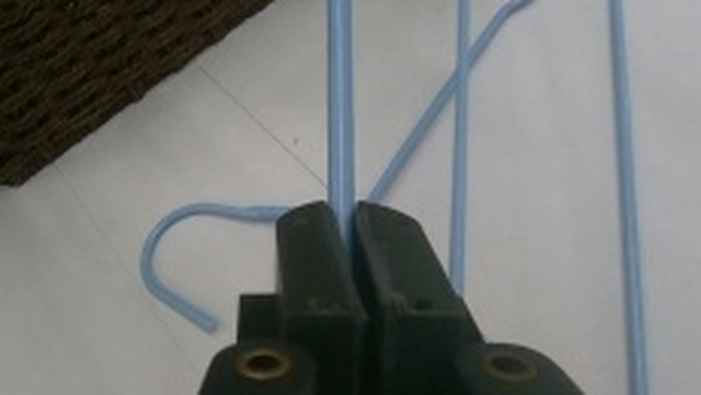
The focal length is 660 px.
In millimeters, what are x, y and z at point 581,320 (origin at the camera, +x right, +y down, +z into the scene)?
(81, 44, 242)

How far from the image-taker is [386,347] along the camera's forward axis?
76 millimetres

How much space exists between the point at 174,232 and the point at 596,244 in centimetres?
17.4

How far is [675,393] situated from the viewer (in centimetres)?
22.4

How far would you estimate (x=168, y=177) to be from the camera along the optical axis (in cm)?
30.9

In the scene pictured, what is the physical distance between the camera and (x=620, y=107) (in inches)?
11.37

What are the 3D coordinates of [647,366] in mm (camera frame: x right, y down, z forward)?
(99, 57, 230)

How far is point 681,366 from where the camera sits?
229 mm

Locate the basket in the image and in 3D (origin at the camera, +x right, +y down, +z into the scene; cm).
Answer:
[95,1], at (-11.7, -9.0, 29.5)

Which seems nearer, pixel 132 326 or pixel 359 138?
pixel 132 326

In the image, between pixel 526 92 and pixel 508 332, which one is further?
pixel 526 92

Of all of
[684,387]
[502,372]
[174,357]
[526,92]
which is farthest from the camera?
[526,92]

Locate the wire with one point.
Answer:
[338, 92]

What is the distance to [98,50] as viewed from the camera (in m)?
0.311

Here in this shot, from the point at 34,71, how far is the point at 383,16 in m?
0.173

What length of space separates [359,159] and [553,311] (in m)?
0.104

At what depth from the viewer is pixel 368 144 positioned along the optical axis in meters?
0.301

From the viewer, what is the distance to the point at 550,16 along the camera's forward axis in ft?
1.067

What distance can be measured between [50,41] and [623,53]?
0.837ft
